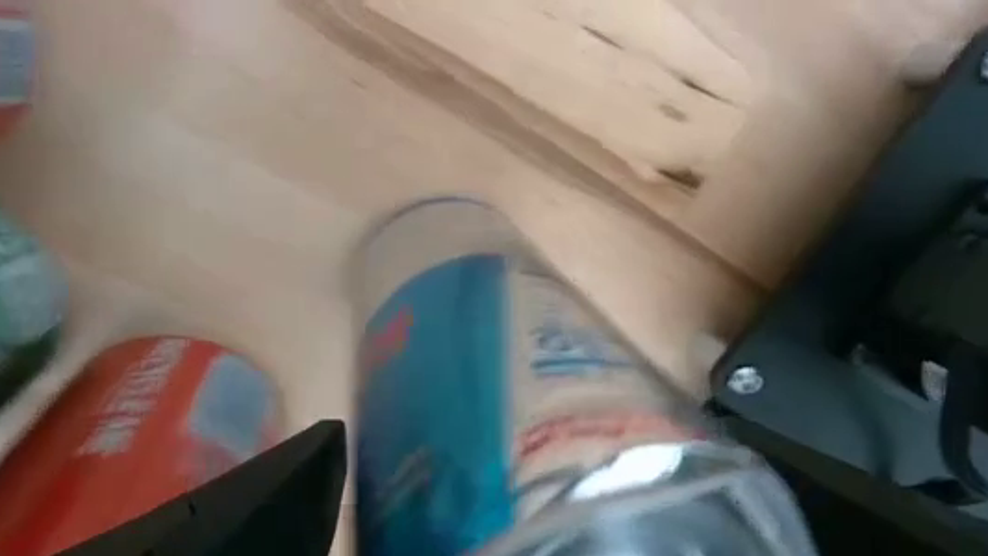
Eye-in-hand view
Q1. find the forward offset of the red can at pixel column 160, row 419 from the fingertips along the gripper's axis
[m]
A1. Close to 0.027 m.

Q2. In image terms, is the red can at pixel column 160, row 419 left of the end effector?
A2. Yes

